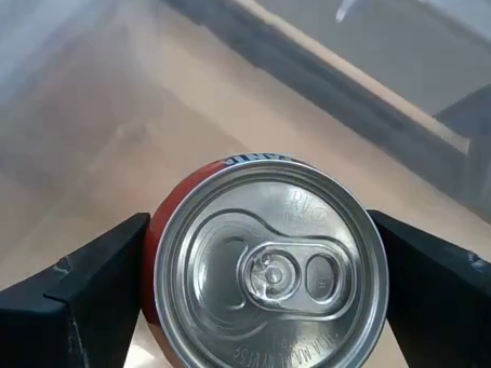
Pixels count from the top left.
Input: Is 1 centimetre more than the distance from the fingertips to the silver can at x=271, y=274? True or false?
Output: False
